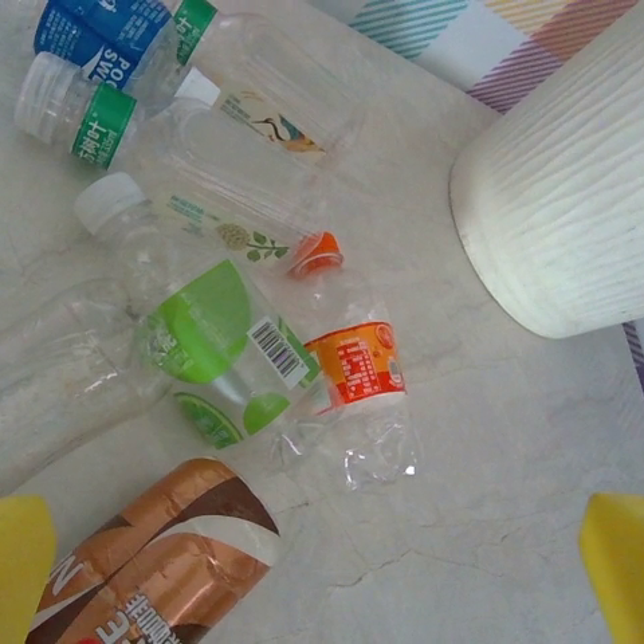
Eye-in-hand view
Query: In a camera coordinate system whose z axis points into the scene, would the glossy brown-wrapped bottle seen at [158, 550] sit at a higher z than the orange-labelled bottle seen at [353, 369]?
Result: no
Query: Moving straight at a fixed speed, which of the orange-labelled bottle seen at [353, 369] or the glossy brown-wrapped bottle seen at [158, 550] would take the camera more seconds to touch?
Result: the orange-labelled bottle
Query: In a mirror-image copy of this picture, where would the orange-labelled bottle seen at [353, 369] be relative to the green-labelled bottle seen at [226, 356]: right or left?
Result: left
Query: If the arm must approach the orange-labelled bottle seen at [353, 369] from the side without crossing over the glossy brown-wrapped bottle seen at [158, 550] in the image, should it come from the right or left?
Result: right
